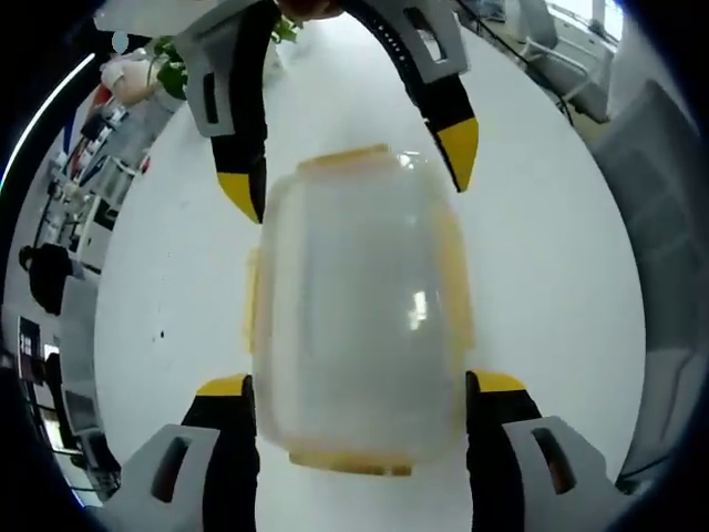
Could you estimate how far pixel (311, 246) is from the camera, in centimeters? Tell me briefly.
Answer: Relative to the camera, pixel (311, 246) sits at a depth of 20.0 centimeters.
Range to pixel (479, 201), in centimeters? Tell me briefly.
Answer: In camera coordinates, pixel (479, 201) has a depth of 18.1 centimeters.
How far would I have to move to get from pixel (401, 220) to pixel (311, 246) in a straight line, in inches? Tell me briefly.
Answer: Measured point to point, pixel (401, 220) and pixel (311, 246) are 3.1 inches apart.
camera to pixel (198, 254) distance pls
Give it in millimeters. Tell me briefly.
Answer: Along the camera's viewing axis, pixel (198, 254) is 247 millimeters out.
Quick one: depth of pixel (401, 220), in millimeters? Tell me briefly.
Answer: Pixel (401, 220) appears at a camera distance of 190 millimeters.
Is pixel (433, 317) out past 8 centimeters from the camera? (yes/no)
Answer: Yes.
